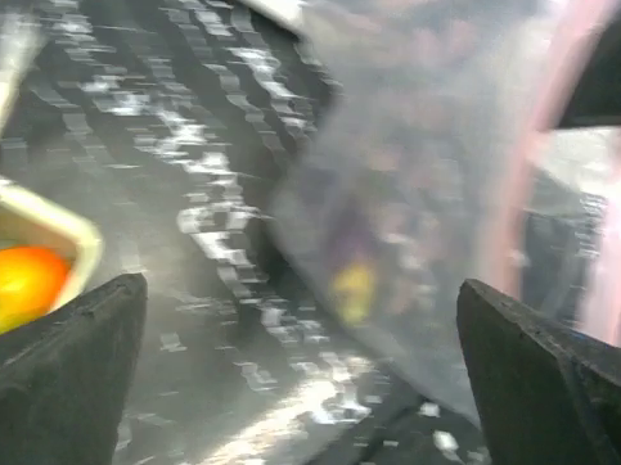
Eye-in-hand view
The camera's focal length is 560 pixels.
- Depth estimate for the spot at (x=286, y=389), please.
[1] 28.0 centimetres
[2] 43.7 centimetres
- 2
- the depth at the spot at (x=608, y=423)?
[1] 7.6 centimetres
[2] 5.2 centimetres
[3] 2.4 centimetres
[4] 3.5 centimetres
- 1
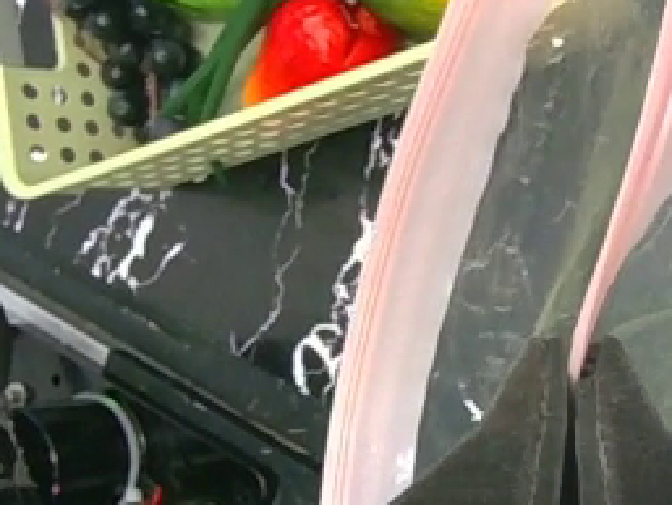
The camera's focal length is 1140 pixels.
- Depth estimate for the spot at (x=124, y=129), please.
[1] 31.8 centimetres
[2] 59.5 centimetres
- 2
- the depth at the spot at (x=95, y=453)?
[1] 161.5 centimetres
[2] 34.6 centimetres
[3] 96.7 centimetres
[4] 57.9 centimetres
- 4
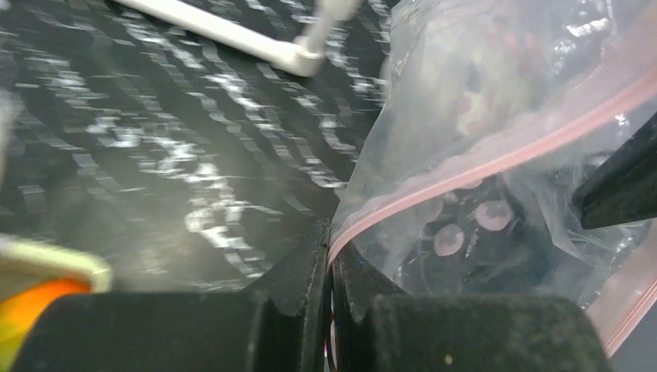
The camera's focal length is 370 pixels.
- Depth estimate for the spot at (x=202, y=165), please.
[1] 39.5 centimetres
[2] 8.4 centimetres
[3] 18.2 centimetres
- 1
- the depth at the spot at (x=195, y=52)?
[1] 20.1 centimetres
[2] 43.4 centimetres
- 2
